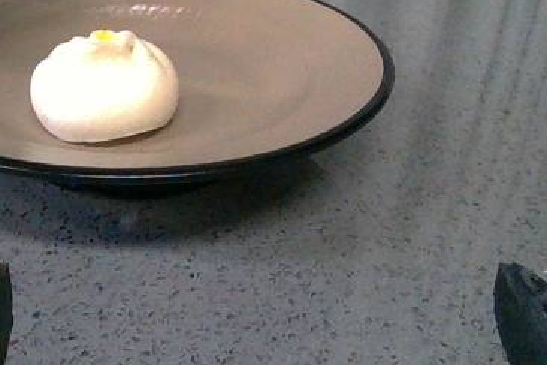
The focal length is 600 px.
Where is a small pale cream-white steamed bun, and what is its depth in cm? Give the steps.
Pixel: (105, 87)
Endpoints: (32, 100), (176, 71)
Span in the image = √((176 − 32)² + (100 − 71)²) = 147 px
Actual span ≈ 5.7 cm
Distance from the camera = focal length × actual span / span in the image = 600 × 5.7 / 147 = 23.3 cm
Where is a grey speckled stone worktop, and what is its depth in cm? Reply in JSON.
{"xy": [341, 290], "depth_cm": 20.0}
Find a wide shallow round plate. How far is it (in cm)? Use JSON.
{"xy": [289, 56], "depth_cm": 29.2}
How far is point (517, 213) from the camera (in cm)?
24.1
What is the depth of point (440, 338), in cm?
18.2
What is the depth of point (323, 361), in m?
0.175
